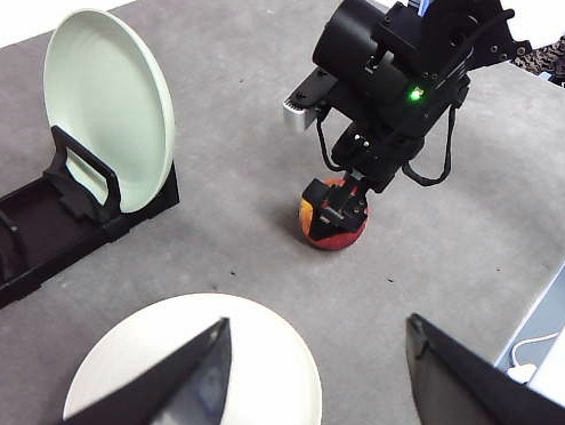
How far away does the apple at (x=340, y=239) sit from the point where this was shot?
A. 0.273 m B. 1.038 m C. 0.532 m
C
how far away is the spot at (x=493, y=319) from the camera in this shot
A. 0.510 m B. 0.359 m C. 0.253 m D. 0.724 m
A
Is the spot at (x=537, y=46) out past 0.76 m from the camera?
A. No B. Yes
A
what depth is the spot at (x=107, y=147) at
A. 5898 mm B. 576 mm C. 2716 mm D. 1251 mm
B
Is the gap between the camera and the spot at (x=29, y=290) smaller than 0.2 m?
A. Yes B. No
B
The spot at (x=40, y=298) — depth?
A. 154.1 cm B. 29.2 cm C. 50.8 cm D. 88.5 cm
C
